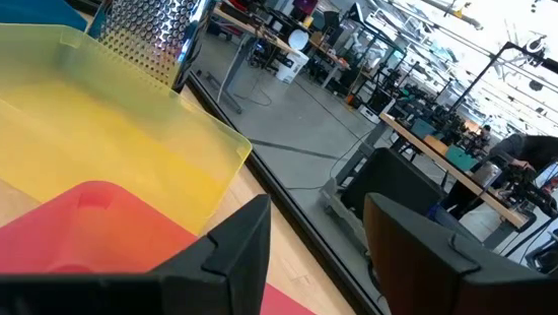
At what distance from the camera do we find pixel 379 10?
4.607 metres

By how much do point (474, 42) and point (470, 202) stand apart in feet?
8.605

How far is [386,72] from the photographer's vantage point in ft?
14.832

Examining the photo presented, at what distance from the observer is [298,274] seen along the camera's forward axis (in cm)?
37.5

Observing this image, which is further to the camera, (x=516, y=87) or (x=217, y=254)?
(x=516, y=87)

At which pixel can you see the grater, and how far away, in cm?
[151,21], 41.0 cm

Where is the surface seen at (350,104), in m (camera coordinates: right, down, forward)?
(1.043, -0.775, 4.757)

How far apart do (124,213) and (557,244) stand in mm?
3550

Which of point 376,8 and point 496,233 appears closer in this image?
point 496,233

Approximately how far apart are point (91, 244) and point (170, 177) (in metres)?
0.160

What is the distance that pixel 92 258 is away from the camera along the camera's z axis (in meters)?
0.233

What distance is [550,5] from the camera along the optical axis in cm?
319.9

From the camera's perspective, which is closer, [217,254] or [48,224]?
[217,254]

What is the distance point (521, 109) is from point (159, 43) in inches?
150.19

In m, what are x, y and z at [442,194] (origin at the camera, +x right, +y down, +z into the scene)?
(1.034, 0.234, 2.051)

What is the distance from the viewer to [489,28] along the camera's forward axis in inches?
146.37

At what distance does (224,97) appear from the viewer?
322.2 cm

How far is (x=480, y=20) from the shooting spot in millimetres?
3774
